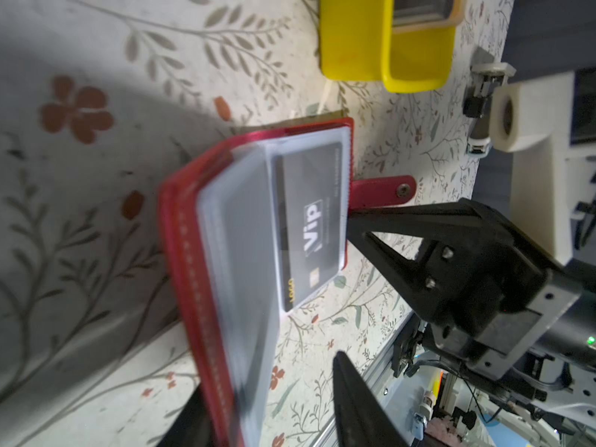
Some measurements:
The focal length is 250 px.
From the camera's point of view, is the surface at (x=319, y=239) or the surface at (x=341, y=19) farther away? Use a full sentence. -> Between the surface at (x=341, y=19) and the surface at (x=319, y=239), the more distant from the lens is the surface at (x=319, y=239).
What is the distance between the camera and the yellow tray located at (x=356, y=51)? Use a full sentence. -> The distance from the camera to the yellow tray located at (x=356, y=51) comes out to 4.6 inches.
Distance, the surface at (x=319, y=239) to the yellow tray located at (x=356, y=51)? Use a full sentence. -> distance from the surface at (x=319, y=239) to the yellow tray located at (x=356, y=51) is roughly 3.6 inches
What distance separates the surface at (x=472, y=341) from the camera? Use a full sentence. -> From the lens, the surface at (x=472, y=341) is about 5.3 inches away.
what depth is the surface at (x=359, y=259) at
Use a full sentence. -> In this image, the depth of the surface at (x=359, y=259) is roughly 8.9 inches.
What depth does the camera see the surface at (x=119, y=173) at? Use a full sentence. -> In this image, the depth of the surface at (x=119, y=173) is roughly 3.0 inches.
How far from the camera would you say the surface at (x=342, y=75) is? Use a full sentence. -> The surface at (x=342, y=75) lies at roughly 5.1 inches from the camera.
